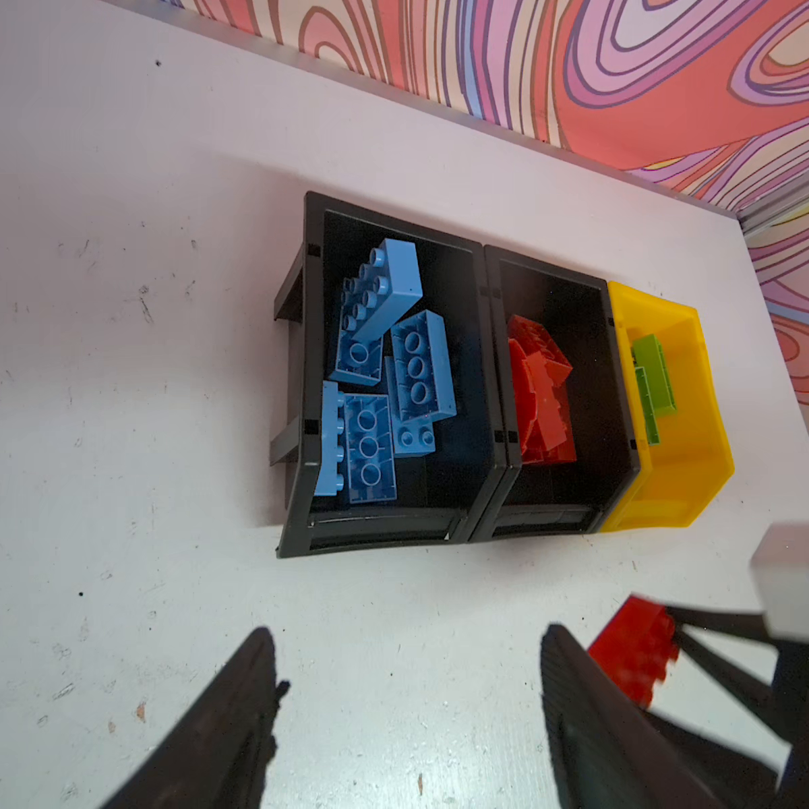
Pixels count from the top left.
### How far forward, along the gripper's axis, is the yellow bin at pixel (686, 467) from the tips of the jaws?
27.7 centimeters

### gripper has to go right for the red lego at pixel (632, 650)? Write 1 for yes and 0 for no.
1

### How much left-right adjustment before the fingers are lined up with the black bin at pixel (448, 481)?
2.7 centimeters right

### Tell me the sideways distance I'd have to cover to line up with the yellow bin at pixel (686, 467).
25.4 centimeters right

